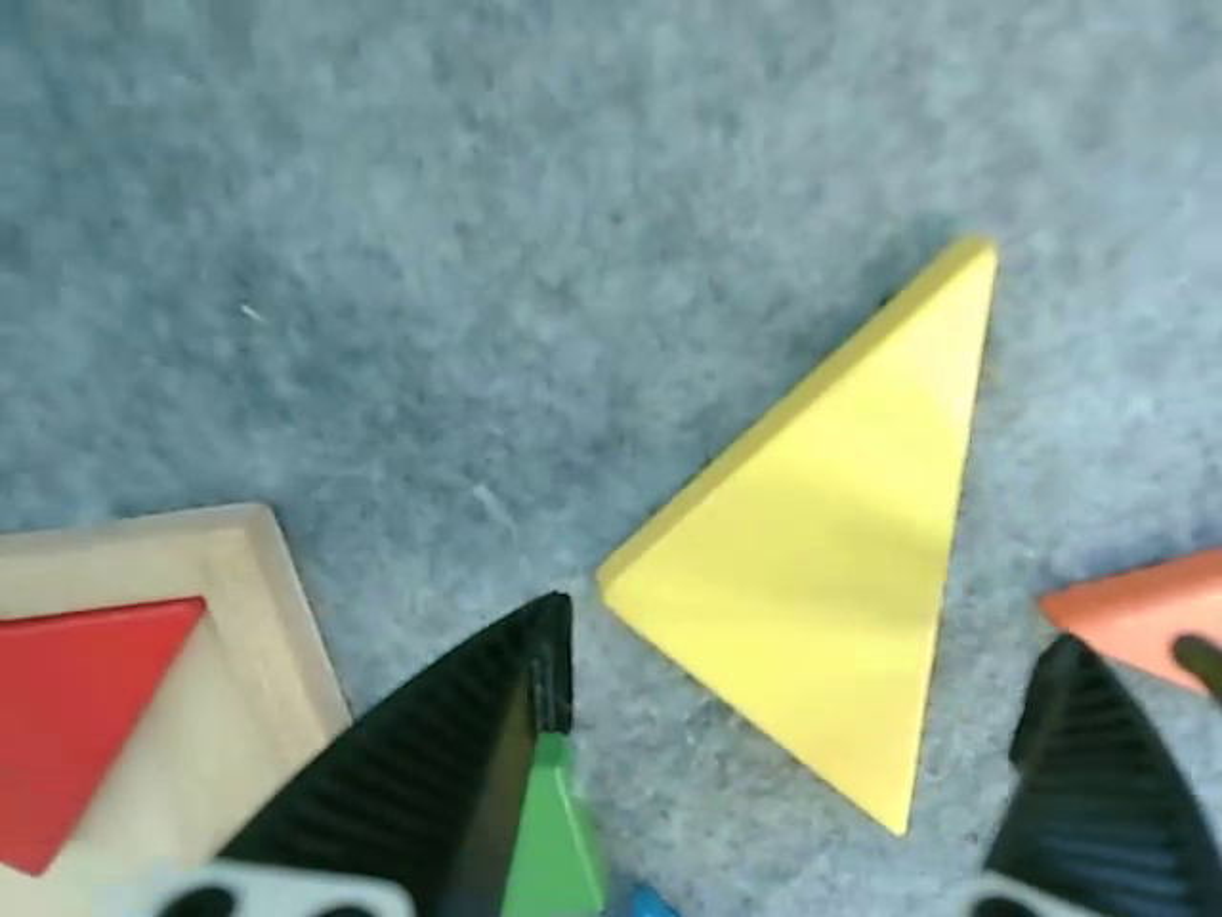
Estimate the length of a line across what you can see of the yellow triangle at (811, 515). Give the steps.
True size ≈ 3.9 cm
Opposite edges: (677, 494), (951, 538)
Size in the image = √((951 − 677)² + (538 − 494)²) = 278 px
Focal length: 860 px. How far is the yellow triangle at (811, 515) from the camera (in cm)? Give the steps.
Distance from the camera = focal length × true size / size in the image = 860 × 3.9 / 278 = 12.1 cm
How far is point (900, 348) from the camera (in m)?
0.110
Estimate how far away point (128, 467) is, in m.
0.128
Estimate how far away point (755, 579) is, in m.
0.124
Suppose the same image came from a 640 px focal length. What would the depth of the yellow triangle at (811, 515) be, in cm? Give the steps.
Distance from the camera = focal length × true size / size in the image = 640 × 3.9 / 278 = 9.0 cm
